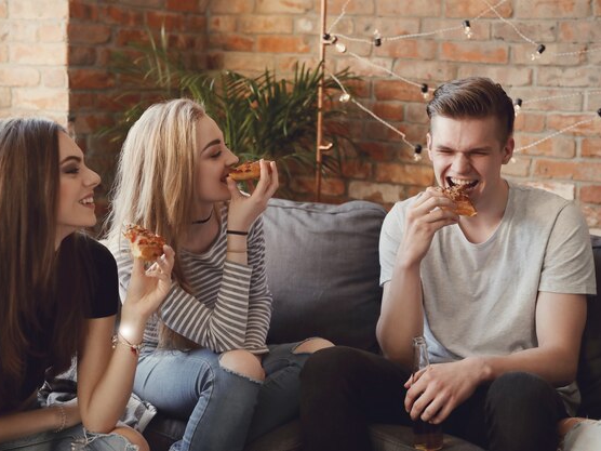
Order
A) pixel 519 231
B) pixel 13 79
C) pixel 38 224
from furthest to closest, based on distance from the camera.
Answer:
pixel 13 79, pixel 519 231, pixel 38 224

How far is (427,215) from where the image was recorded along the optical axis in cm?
228

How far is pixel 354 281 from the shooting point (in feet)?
8.75

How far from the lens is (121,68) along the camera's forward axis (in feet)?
12.1

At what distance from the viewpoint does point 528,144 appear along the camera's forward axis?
3456mm

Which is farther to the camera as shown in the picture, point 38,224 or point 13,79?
point 13,79

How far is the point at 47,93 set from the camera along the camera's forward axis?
355 cm

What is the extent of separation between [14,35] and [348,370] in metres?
2.16

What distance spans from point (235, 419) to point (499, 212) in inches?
32.1

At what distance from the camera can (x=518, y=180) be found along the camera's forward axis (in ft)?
11.4

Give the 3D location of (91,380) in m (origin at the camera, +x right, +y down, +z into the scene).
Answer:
(-0.45, 0.33, 2.04)

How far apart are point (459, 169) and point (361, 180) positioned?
1535mm

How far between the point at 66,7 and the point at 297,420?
188 centimetres

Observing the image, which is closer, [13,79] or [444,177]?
[444,177]

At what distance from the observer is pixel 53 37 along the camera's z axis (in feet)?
11.5

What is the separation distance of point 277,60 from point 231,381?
2.05m

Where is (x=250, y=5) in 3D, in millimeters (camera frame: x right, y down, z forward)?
(-211, -919, 3994)

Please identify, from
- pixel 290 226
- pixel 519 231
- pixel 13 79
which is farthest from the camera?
pixel 13 79

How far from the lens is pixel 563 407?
2107mm

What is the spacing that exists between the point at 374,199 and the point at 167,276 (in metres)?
1.86

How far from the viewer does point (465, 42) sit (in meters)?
3.52

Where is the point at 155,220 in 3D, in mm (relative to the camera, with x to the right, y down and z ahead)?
(-353, -13, 2314)

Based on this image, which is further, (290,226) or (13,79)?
(13,79)
